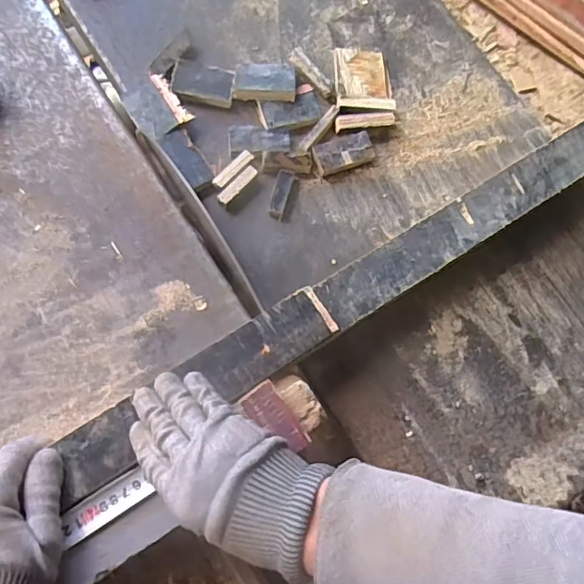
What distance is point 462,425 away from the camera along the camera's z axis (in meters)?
0.52

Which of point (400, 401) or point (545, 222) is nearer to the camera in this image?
point (400, 401)

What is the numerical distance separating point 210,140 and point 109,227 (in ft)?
0.45

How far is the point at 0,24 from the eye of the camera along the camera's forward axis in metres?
0.56

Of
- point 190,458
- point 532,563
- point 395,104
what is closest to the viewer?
point 532,563

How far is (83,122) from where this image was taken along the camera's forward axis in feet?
1.77

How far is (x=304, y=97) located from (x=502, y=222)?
244 millimetres

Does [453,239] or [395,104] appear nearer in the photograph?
[453,239]

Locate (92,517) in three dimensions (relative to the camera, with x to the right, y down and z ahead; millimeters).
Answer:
(-155, 175, 413)

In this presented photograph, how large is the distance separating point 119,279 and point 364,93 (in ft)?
1.06

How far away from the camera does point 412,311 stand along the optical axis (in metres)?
0.54

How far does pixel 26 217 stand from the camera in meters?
0.52

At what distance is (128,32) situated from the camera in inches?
22.50

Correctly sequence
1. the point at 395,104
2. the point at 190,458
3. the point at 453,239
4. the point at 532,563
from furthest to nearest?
the point at 395,104 → the point at 453,239 → the point at 190,458 → the point at 532,563

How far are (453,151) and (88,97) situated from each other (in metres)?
0.39

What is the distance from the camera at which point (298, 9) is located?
23.84 inches

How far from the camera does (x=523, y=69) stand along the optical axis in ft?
4.96

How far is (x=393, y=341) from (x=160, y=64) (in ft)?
1.22

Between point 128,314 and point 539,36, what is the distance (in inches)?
59.55

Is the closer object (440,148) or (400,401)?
(400,401)

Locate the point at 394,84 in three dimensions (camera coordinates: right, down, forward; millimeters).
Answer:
(115, -232, 596)

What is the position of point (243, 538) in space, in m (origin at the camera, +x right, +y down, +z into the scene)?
(-0.032, 0.162, 0.350)

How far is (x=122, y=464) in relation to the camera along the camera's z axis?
42.9 cm
